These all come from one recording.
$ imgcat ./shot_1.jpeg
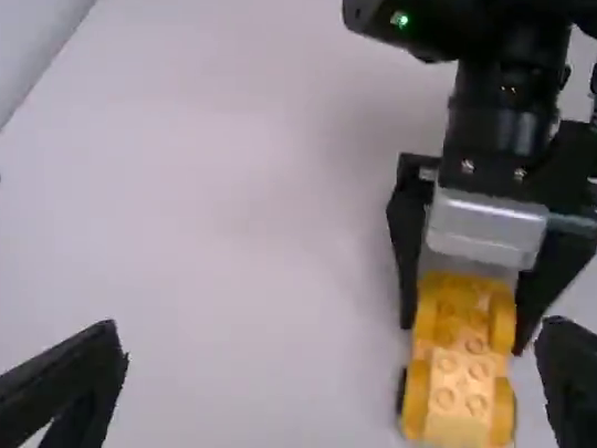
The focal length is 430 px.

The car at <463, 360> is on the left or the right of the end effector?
right
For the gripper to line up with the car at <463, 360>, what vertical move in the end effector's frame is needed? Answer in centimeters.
down by 11.1
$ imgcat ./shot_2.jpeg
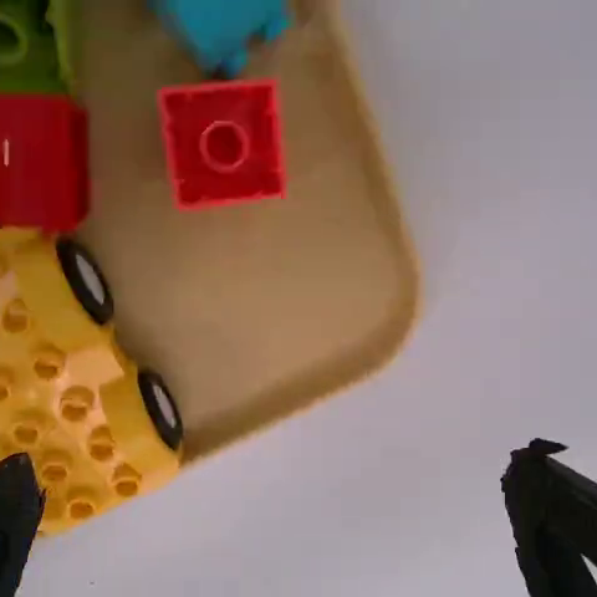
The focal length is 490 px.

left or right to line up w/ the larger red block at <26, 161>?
left
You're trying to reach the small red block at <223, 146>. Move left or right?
left
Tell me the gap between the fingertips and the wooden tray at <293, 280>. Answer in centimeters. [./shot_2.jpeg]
8.8
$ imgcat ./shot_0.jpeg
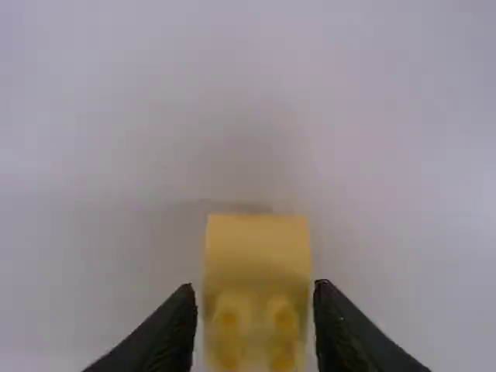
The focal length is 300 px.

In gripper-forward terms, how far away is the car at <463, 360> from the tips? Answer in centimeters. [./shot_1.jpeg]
9.4
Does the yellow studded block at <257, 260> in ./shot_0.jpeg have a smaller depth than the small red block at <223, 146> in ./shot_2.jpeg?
yes
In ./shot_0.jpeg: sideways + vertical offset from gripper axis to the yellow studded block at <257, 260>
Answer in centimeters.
right by 0.0 and up by 2.0
